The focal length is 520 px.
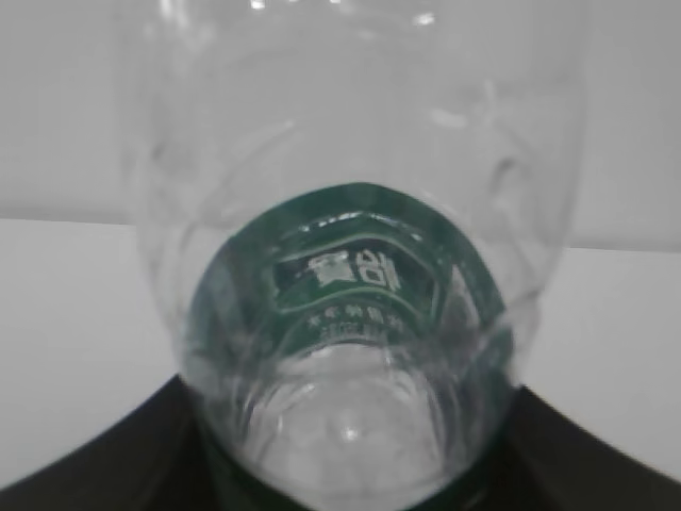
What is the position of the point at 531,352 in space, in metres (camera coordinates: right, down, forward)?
(0.122, 0.075, 0.339)

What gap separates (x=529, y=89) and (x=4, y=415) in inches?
15.58

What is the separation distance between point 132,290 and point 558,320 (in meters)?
0.303

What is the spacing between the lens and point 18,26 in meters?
0.387

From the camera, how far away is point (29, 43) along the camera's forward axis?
39.4 cm

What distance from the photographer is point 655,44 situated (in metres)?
0.375

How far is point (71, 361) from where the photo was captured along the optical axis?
0.320 metres

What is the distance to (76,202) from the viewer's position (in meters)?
0.473

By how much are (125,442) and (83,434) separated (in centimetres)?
24.1

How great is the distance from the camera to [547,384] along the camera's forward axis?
315 millimetres

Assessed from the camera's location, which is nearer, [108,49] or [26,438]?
[26,438]

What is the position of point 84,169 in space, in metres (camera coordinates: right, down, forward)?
(-0.223, -0.058, 0.455)

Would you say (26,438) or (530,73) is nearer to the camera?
(26,438)

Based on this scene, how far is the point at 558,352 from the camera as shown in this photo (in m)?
0.337

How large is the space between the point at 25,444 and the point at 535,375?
28.8 cm

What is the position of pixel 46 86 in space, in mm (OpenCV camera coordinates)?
(-233, -118, 413)

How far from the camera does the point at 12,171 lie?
458mm

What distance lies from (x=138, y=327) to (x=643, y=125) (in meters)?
0.401

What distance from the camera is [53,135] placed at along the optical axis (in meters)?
0.437

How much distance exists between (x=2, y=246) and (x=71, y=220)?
0.070 m
